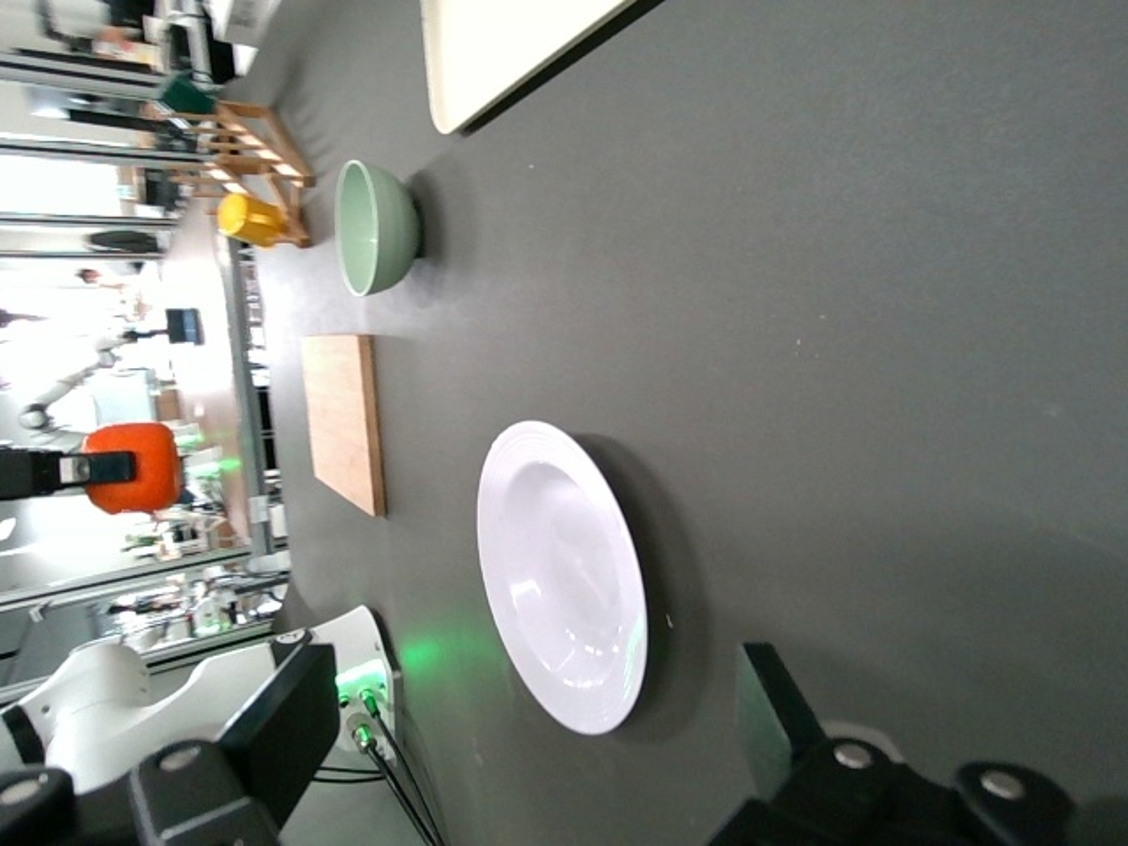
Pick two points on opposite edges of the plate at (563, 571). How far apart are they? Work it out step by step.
Actual span ~ 21.6 cm
Edges: (523, 421), (601, 734)
Apparent span = sqrt((601 - 523)**2 + (734 - 421)**2) = 323 px
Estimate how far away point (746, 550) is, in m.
0.367
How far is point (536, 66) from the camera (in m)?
0.465
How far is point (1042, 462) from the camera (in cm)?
24.2
